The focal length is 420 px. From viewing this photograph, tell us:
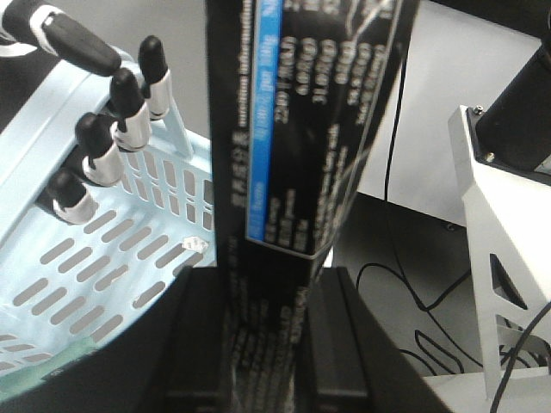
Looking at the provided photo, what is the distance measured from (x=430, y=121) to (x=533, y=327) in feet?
1.58

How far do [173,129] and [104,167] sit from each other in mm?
121

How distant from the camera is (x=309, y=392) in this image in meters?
0.08

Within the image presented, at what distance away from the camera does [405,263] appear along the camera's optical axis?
3.397 feet

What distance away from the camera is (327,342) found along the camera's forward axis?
0.08 m

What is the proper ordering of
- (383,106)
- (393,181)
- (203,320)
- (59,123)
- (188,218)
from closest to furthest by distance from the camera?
1. (383,106)
2. (203,320)
3. (59,123)
4. (188,218)
5. (393,181)

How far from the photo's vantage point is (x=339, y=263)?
104.2cm

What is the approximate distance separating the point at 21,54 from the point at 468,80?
659 mm

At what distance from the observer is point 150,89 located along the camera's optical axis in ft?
0.72

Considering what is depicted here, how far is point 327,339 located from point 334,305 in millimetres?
10

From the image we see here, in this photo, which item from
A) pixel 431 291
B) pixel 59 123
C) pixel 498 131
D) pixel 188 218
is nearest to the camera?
pixel 59 123

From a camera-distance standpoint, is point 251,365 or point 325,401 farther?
point 251,365

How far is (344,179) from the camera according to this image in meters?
0.06

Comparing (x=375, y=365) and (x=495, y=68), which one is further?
(x=495, y=68)

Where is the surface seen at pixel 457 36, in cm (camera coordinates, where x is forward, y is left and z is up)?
(64.0, -28.7, 22.5)

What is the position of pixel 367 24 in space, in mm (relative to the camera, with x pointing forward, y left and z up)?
(53, -13, 20)

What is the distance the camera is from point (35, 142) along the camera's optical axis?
22.4 cm

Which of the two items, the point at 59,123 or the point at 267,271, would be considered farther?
the point at 59,123

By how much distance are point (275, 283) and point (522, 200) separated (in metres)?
0.36

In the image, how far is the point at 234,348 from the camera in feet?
0.30

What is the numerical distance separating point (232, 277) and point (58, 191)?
153 millimetres

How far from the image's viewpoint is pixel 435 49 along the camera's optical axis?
0.66 m

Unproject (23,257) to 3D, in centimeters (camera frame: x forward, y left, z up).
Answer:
(43.4, 24.4, -7.1)
